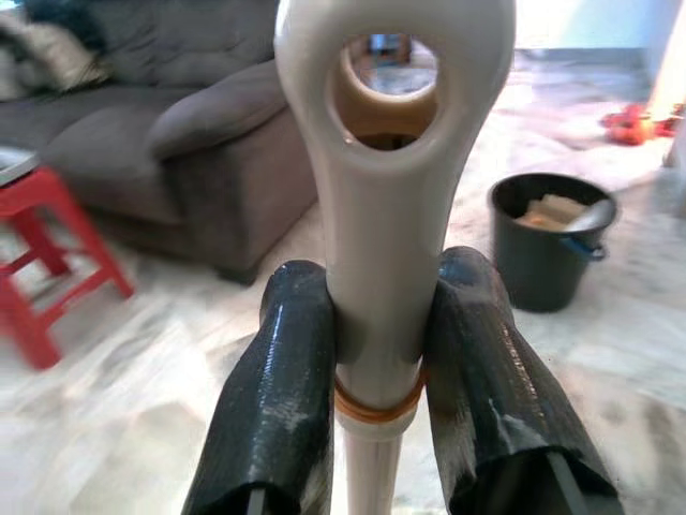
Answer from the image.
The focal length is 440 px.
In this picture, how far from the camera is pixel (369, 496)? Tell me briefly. The picture puts pixel (369, 496) at a depth of 0.138 m.
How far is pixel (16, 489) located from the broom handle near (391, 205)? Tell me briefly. Straight-line distance, pixel (16, 489) to the broom handle near (391, 205): 1.148 m.
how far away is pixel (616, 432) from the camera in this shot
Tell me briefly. The picture puts pixel (616, 432) at a depth of 0.857 m.
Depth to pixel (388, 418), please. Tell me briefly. The camera is separated from pixel (388, 418) by 0.103 m.
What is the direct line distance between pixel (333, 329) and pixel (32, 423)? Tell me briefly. The Euclidean distance from pixel (333, 329) to pixel (32, 423) measures 1.200 m.
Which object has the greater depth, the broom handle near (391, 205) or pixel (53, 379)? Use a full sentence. Between the broom handle near (391, 205) and pixel (53, 379), the object deeper in the scene is pixel (53, 379).
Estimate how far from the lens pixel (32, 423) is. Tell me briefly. Along the camera's viewing axis, pixel (32, 423) is 0.985 m out.
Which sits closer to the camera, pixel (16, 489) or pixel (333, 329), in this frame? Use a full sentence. Of pixel (16, 489) and pixel (333, 329), the camera is closer to pixel (333, 329).
